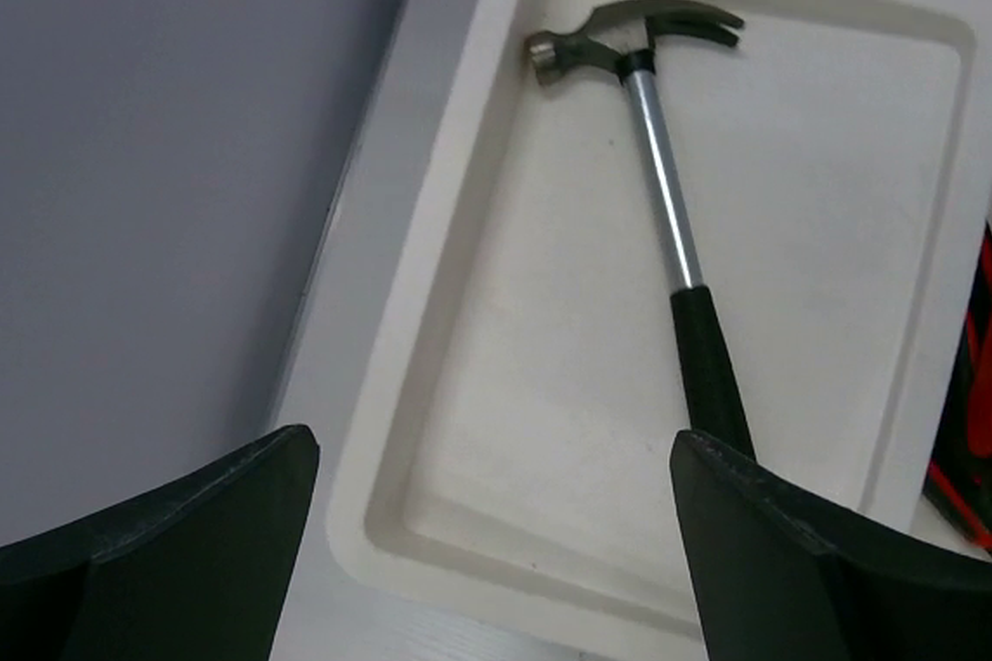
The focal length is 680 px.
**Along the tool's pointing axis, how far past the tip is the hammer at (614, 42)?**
Estimated 18.1 cm.

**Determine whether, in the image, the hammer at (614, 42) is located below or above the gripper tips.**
In the image, the hammer at (614, 42) is above the gripper tips.

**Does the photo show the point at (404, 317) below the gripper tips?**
No.

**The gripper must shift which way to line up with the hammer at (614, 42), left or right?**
That's right.

